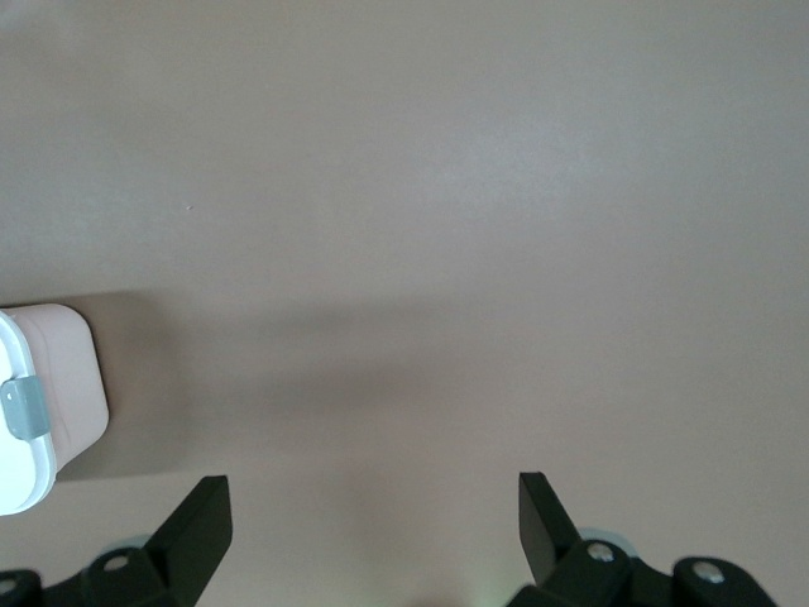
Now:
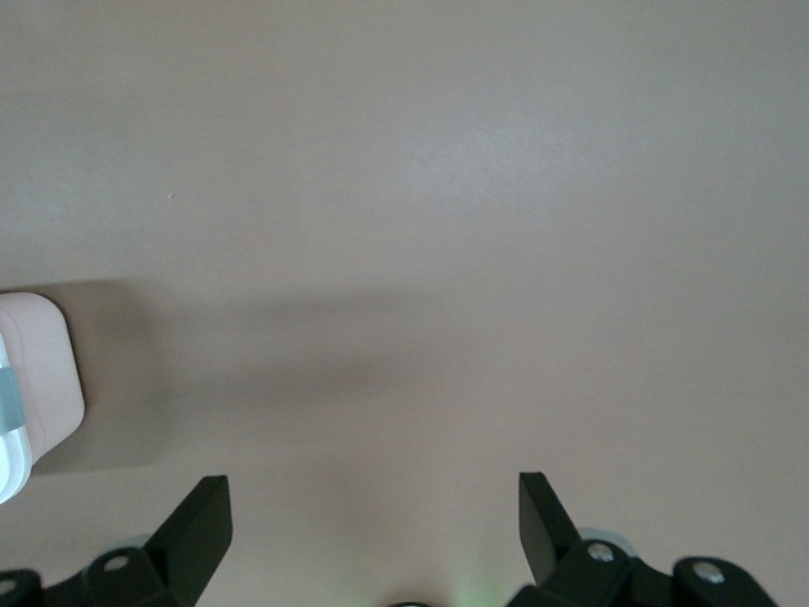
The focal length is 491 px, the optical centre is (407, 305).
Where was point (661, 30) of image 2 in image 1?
[677, 28]
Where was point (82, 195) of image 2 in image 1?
[106, 209]
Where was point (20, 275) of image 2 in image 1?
[49, 287]
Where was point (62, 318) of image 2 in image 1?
[87, 328]
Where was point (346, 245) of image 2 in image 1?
[361, 253]
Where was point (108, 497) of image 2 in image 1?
[131, 504]
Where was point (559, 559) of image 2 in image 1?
on the gripper
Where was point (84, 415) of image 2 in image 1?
[108, 423]
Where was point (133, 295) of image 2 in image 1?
[154, 305]
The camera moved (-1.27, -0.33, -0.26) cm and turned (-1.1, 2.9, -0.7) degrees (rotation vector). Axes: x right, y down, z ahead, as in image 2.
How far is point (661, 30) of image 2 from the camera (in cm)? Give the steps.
In image 1: (677, 28)
Lens distortion: small
Without the rotation = (677, 28) rotated by (1.1, -2.9, 0.7) degrees = (652, 26)
Shift in x = 652 - 661 = -9 px, too small to triangulate
Depth: about 54.8 cm
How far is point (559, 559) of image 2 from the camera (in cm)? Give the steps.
In image 1: it moves with the camera, so can't triangulate
Depth: about 11.6 cm
